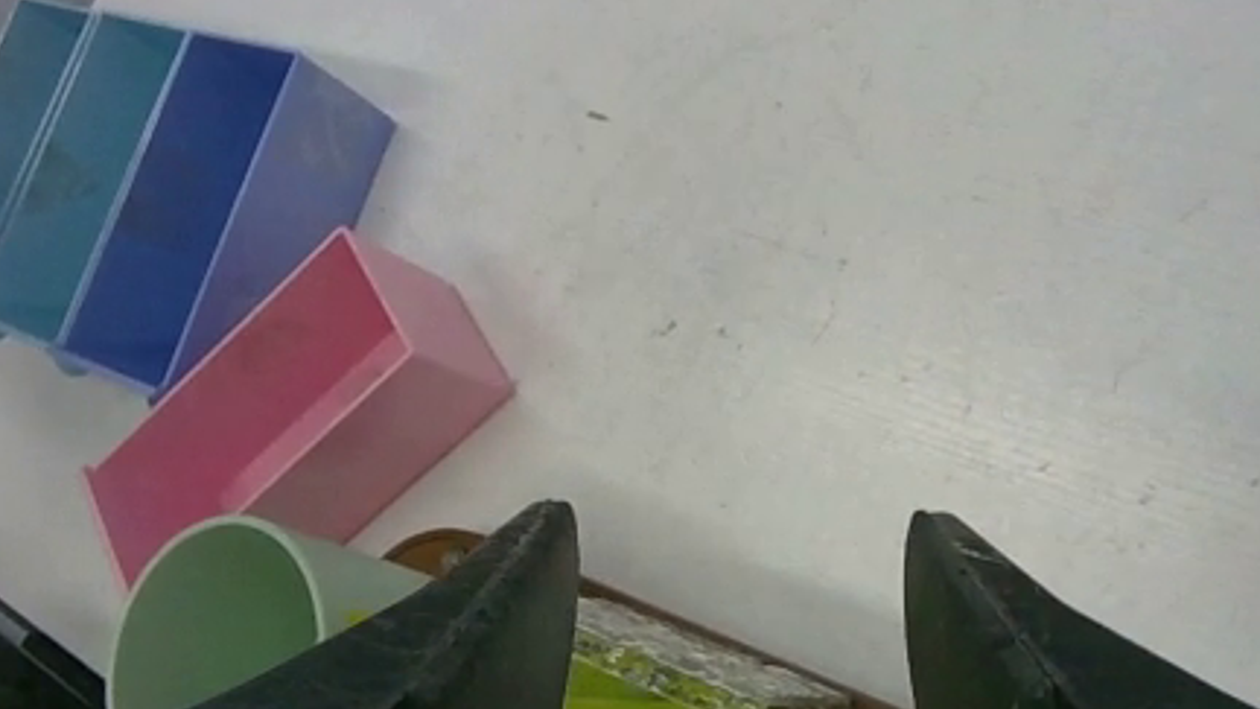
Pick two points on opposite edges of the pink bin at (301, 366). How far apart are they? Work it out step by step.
Physical size ≈ 9.7 cm
Edge pixels: (211, 355), (370, 518)
Size in pixels = √((370 − 211)² + (518 − 355)²) = 228 px
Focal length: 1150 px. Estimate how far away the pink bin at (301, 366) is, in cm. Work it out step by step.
Depth = focal length × physical size / size in pixels = 1150 × 9.7 / 228 = 48.9 cm
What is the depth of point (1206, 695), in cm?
8.6
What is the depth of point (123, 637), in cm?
35.9
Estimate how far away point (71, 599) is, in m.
0.587
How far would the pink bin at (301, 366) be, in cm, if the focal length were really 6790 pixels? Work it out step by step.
Depth = focal length × physical size / size in pixels = 6790 × 9.7 / 228 = 288.9 cm
